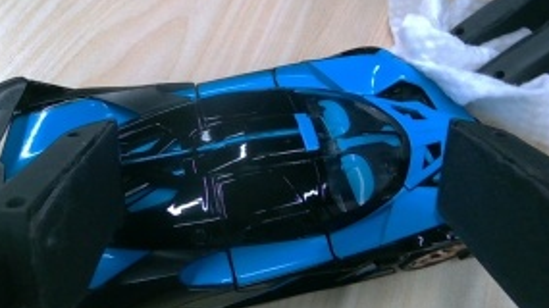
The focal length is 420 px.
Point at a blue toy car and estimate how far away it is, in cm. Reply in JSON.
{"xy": [282, 158], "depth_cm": 9.5}
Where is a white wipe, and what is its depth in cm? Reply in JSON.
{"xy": [530, 110], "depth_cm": 12.7}
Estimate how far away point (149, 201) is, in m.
0.091
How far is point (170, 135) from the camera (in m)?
0.100
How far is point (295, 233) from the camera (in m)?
0.091
